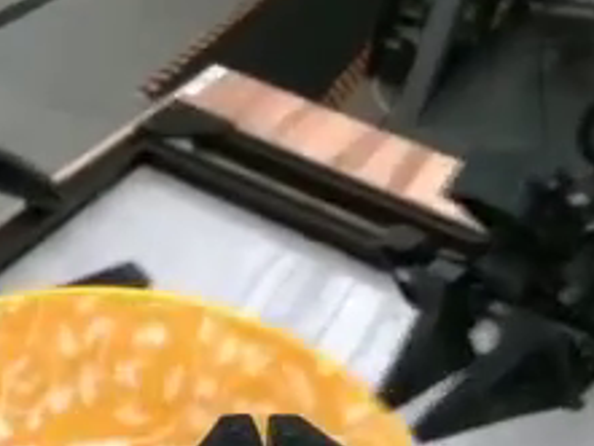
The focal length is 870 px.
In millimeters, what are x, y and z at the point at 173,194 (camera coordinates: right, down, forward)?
(-96, -21, 660)

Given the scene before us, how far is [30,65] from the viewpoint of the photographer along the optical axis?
240.9cm

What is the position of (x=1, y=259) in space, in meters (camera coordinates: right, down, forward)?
(-0.195, 0.024, 0.554)

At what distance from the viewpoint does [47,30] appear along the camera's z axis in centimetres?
258.6

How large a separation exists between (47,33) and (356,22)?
98.9 cm

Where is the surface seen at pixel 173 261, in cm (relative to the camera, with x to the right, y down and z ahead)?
(-8.8, 2.8, 60.1)

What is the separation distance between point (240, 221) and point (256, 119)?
146 mm

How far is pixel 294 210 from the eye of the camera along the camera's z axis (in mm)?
653

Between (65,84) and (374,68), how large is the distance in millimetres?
882

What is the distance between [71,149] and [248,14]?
0.941 metres

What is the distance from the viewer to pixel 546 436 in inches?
21.40

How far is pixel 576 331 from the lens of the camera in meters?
0.433

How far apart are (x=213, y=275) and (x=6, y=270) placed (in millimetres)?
140

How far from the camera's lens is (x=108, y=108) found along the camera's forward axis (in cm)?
229.8

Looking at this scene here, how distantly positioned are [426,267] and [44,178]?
0.268 m

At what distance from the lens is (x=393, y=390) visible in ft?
1.474

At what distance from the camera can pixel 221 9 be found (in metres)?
2.892

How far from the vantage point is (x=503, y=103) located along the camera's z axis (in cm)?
217.8
